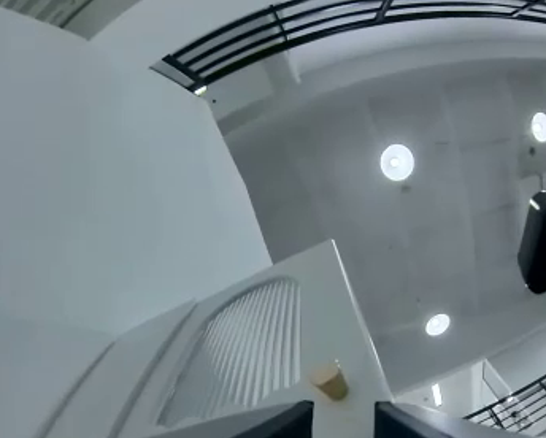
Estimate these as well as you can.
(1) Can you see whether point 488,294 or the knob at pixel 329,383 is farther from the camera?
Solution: It would be point 488,294.
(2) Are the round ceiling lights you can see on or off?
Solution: They're on
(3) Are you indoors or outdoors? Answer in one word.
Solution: Indoors
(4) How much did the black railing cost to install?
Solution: Can't tell from the photo
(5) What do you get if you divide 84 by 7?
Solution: It's 12
